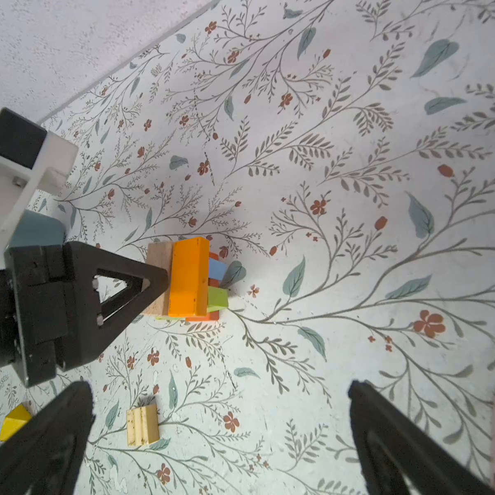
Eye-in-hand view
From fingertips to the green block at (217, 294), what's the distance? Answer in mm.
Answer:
136mm
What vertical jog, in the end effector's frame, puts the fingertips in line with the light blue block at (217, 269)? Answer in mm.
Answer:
down 42mm
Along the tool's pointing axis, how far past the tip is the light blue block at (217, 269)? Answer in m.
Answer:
0.14m
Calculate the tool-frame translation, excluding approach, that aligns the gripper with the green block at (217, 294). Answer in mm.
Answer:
left 2mm, down 54mm
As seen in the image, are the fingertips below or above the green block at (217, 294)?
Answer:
below
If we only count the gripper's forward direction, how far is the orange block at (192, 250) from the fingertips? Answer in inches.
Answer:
5in
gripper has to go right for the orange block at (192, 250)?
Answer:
nope
